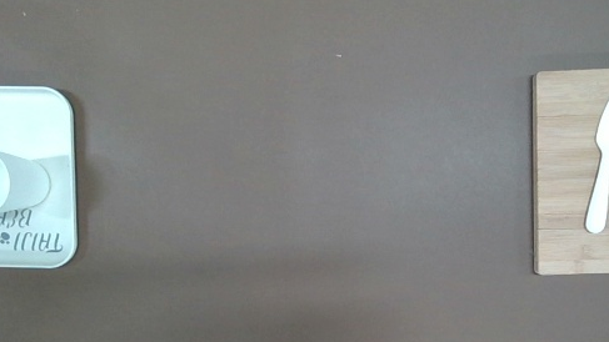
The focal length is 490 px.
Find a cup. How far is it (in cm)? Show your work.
Location: (1, 181)
Edge pixels: (6, 154), (6, 210)
Apparent size = 210 − 154 = 56 px
Real size ≈ 6.1 cm
Distance = focal length × real size ÷ apparent size = 490 × 6.1 ÷ 56 = 53.4 cm
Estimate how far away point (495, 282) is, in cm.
59.5
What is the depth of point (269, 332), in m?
0.606
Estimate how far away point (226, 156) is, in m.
0.587
